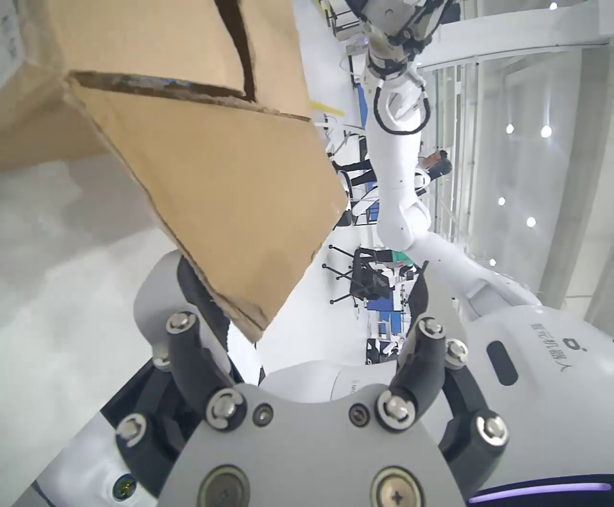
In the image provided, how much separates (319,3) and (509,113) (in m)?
6.30

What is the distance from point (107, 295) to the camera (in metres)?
0.23

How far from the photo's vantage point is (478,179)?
7353 mm

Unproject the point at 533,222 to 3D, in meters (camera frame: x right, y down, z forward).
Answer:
(6.020, -0.857, 5.928)

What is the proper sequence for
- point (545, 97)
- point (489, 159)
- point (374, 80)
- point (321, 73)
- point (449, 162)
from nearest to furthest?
1. point (374, 80)
2. point (449, 162)
3. point (321, 73)
4. point (545, 97)
5. point (489, 159)

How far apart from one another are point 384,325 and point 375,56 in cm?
684.5

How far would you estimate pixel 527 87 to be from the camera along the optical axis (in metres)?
5.51

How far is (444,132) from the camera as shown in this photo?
7529 mm

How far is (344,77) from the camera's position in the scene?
4.87 meters

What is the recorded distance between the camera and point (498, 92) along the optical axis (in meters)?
6.27

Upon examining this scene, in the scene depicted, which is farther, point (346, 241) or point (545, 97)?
point (545, 97)

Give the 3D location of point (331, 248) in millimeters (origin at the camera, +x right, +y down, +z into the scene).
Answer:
(262, -70, 3225)

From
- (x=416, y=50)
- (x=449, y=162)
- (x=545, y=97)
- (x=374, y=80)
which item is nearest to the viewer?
(x=416, y=50)

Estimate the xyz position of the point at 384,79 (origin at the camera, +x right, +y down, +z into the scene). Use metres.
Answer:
(0.109, -0.266, 0.339)

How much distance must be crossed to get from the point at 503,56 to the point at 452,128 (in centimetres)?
281.0

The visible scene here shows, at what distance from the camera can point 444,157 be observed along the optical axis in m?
2.64

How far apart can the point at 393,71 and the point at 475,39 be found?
6.96 meters

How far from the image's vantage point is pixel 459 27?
4449mm

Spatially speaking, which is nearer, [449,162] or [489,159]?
[449,162]

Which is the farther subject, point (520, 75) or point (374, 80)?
point (520, 75)

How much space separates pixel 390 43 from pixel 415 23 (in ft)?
0.11

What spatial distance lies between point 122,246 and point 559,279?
26.838 ft

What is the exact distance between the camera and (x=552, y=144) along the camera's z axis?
518.3cm
